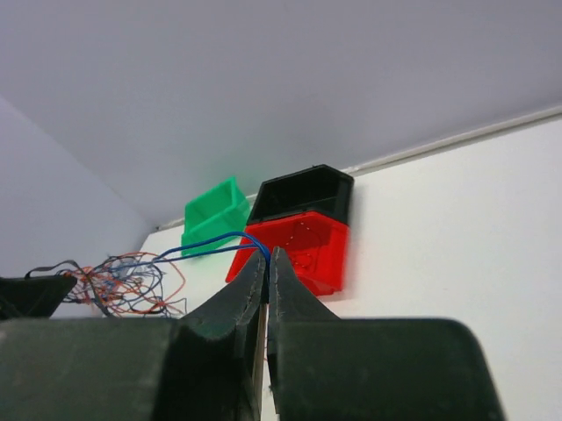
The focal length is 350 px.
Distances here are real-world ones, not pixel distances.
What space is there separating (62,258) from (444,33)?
887 mm

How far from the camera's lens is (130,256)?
92.9 centimetres

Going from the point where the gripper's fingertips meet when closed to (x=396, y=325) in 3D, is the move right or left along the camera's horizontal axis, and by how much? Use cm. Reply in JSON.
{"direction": "right", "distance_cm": 1.6}

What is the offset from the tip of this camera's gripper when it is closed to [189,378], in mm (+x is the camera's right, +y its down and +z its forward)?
(-5, -1, -111)

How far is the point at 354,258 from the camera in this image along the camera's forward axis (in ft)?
1.822

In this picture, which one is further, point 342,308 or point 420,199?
point 420,199

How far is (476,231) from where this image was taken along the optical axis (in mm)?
477

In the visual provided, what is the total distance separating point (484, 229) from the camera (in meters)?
0.474

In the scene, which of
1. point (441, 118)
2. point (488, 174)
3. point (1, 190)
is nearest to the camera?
point (488, 174)

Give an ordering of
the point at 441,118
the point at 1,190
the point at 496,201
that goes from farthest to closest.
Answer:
the point at 1,190 → the point at 441,118 → the point at 496,201

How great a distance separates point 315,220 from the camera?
1.842ft

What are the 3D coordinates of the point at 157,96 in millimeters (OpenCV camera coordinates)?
(-253, -234, 697)

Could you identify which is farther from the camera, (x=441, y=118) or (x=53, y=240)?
(x=53, y=240)

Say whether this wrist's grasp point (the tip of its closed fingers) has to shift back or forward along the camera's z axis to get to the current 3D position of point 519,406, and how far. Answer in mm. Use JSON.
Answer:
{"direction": "forward", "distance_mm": 180}

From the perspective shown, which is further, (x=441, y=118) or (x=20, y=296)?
(x=441, y=118)

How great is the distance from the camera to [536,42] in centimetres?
50.5

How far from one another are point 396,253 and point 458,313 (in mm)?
129

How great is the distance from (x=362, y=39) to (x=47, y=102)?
682 mm

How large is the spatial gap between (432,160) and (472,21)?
0.718 feet

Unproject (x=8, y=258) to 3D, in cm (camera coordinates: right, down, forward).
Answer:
(-56.3, 9.4, 70.4)

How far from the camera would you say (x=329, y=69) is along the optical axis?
1.946 ft

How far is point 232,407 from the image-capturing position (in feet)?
0.199

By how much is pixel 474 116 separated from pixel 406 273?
0.324 metres

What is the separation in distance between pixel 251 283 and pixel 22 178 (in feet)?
2.863

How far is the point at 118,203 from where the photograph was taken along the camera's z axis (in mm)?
955

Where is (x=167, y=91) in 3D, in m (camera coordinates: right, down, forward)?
(-0.229, -0.240, 0.684)

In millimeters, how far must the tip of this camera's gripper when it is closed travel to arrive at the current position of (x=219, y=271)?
584
